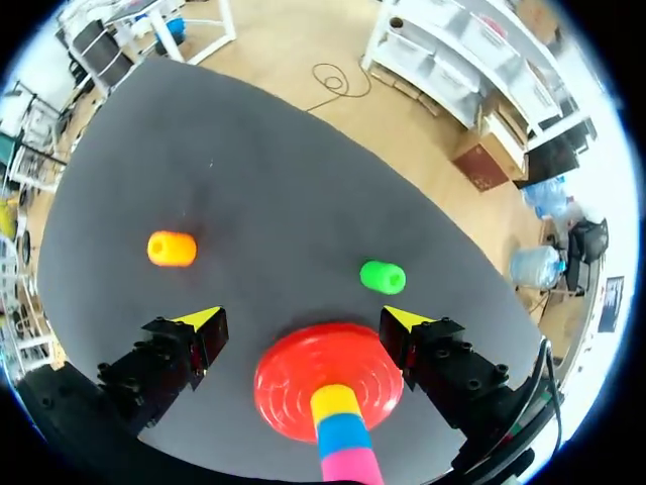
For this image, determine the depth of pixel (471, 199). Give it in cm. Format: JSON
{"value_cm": 104.1}
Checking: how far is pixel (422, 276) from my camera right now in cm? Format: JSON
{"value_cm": 22.3}
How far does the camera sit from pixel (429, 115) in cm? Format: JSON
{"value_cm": 108.1}
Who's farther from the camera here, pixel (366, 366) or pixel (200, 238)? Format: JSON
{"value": "pixel (200, 238)"}
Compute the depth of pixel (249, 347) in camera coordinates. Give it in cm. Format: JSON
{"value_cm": 20.5}
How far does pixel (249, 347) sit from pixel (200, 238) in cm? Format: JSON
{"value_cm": 13.1}
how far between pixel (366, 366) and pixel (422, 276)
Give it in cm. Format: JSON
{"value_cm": 11.9}
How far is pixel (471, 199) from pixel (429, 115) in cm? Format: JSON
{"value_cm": 60.8}
